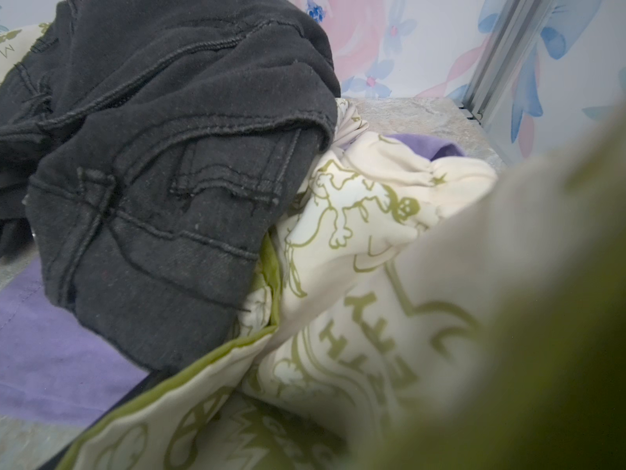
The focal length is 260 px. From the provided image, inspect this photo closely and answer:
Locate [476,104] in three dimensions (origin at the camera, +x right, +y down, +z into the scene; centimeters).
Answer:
(24.2, -18.2, 41.1)

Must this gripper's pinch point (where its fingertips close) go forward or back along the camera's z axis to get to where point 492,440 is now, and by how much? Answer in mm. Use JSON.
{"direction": "back", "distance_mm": 37}

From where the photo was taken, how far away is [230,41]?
0.482 feet

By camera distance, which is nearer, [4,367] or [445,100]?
[4,367]

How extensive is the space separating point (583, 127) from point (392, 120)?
19.0 cm

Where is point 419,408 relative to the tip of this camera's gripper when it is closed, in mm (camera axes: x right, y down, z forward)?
(32, -14, -33)

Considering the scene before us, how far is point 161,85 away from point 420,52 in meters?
0.38

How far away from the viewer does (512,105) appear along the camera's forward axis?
38.0cm

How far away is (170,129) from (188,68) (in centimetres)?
6.0

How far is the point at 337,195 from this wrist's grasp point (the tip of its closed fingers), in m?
0.07

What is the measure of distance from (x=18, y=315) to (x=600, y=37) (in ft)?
1.79

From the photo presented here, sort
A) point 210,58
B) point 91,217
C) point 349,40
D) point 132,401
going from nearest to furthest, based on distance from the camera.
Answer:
1. point 132,401
2. point 91,217
3. point 210,58
4. point 349,40

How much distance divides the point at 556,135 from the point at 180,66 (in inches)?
15.67

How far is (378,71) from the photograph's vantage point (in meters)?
0.39

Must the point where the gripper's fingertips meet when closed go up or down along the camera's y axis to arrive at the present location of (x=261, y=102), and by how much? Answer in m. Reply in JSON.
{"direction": "up", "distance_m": 0.101}

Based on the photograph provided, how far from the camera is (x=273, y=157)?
99mm

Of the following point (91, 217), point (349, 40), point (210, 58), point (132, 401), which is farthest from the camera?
point (349, 40)

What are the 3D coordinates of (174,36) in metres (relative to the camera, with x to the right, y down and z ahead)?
(-0.075, -0.100, 0.137)

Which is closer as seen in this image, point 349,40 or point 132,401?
point 132,401

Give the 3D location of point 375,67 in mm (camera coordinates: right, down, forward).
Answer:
(89, -226, 387)

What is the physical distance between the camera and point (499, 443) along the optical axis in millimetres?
58

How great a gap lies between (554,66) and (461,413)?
42.0 cm

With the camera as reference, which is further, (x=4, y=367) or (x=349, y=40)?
(x=349, y=40)

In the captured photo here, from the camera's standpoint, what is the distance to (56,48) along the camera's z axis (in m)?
0.18

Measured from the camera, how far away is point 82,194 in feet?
0.30

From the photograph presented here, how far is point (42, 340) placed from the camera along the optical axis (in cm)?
15.6

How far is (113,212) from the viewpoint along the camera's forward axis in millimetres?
92
